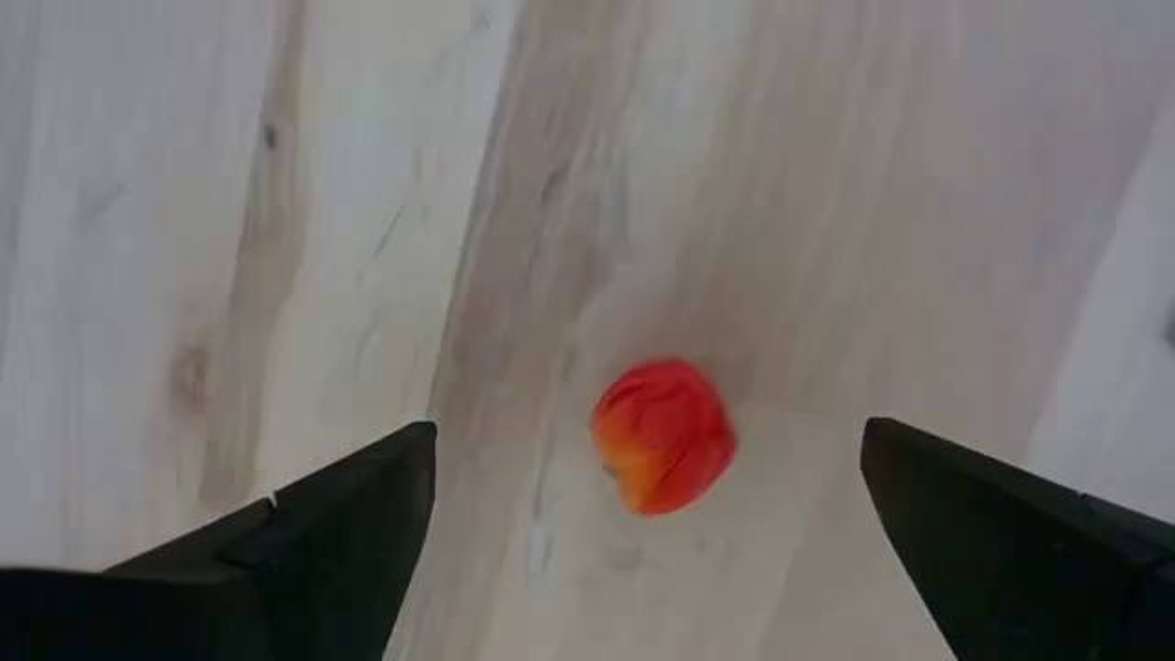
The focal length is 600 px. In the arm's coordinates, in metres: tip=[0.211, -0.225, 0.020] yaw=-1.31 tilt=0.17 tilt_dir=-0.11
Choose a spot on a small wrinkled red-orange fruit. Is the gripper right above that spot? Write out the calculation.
Small wrinkled red-orange fruit: at (663, 432)
Spot straight below the gripper: (644, 435)
Offset right in the image ≈ 0.003 m
Offset up in the image ≈ 0.001 m
Image right, in the arm's axes = (cos(yaw), sin(yaw)) = (cos(-1.31), sin(-1.31)) = (0.258, -0.966)
Image up, in the arm's axes = (-sin(yaw), cos(yaw)) = (0.966, 0.258)
Move = offset right × image right + offset up × image up = 0.003 × (0.258, -0.966) + 0.001 × (0.966, 0.258) = (0.002, -0.003) m
Goal = tip + move = (0.211, -0.225) + (0.002, -0.003) = (0.213, -0.228) m
Length of the move = √(0.002² + (-0.003)²) = 0.004 m
Lined up (within 0.02 m)? 0.004 < 0.02, so yes
